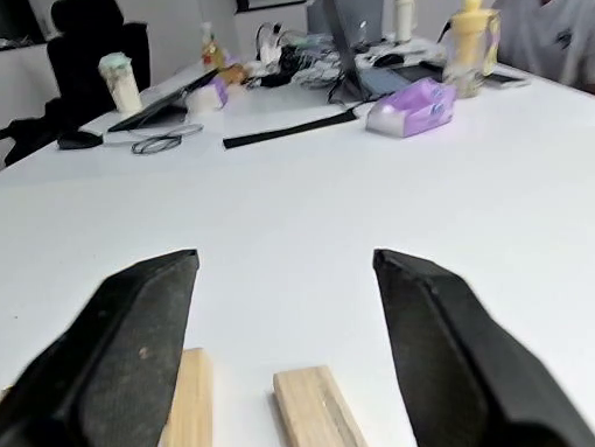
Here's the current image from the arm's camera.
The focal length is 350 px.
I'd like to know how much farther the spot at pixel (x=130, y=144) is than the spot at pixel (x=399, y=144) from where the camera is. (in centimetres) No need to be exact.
21 cm
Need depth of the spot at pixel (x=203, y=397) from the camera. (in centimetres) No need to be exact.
21 cm
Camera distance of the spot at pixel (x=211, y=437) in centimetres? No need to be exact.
19 cm
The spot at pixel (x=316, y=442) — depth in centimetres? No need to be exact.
18 cm
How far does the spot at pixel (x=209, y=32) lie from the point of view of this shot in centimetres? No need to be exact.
111 cm
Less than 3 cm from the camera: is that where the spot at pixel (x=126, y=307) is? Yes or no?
no
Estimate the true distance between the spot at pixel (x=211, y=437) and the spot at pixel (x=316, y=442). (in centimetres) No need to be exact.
6 cm
